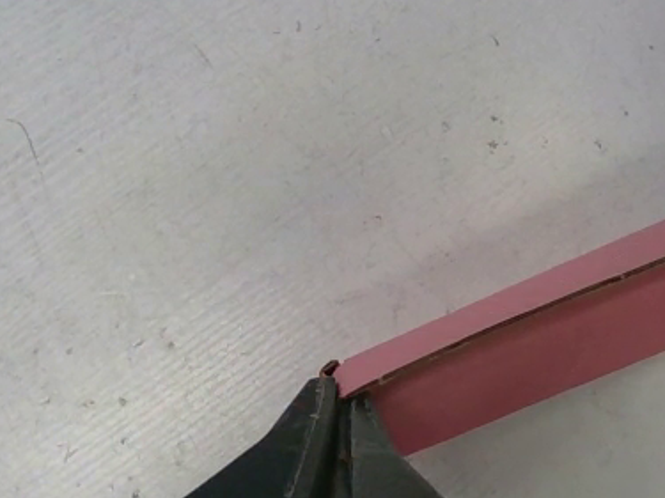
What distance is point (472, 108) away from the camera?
0.254 metres

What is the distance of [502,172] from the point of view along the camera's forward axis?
24.9 centimetres

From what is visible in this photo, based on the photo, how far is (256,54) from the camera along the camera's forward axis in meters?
0.258

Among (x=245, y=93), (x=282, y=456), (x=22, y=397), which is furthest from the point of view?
(x=245, y=93)

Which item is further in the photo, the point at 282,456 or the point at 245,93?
the point at 245,93

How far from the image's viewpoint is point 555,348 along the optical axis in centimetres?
15.5

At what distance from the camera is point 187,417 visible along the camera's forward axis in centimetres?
22.9

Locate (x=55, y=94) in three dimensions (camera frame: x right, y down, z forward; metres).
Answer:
(-0.097, -0.054, 0.255)

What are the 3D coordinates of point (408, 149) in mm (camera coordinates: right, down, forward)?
(27, -35, 250)

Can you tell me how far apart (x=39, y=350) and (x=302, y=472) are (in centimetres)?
17.0

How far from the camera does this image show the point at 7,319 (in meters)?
0.237

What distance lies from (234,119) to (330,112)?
34mm

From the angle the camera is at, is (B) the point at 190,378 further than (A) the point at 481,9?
No

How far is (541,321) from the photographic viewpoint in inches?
6.05

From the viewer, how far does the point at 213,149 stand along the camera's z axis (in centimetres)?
25.0

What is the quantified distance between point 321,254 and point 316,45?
0.252 ft

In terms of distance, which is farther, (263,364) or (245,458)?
(263,364)

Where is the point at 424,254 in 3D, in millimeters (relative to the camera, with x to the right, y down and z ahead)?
(32, 2, 242)

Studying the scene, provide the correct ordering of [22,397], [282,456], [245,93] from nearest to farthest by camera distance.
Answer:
1. [282,456]
2. [22,397]
3. [245,93]

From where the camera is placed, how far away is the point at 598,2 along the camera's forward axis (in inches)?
10.36

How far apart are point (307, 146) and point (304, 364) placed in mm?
77

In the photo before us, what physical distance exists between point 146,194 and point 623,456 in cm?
18.6
